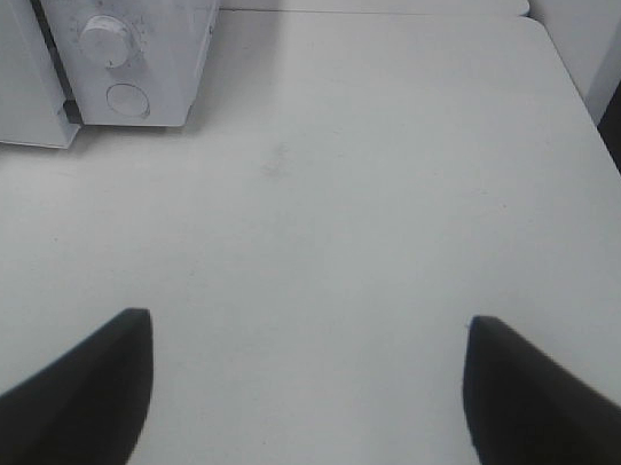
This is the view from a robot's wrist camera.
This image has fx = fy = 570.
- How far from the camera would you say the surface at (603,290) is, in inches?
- Its depth is about 16.8 inches.
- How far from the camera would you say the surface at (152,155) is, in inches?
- Its depth is about 20.4 inches.
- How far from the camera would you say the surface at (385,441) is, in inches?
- Its depth is about 14.0 inches.
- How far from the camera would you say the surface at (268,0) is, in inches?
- Its depth is about 27.4 inches.
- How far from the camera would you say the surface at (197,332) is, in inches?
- Its depth is about 15.8 inches.
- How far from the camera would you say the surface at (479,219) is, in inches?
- Its depth is about 18.5 inches.
